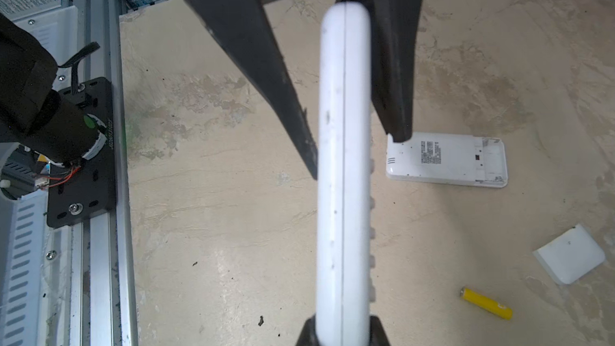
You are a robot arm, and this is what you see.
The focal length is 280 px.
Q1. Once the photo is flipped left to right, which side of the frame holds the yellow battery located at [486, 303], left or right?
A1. left

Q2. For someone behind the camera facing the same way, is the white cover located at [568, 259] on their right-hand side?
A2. yes

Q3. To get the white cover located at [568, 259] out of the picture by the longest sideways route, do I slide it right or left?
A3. left

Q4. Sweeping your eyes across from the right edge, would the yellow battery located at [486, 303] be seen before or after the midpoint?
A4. before

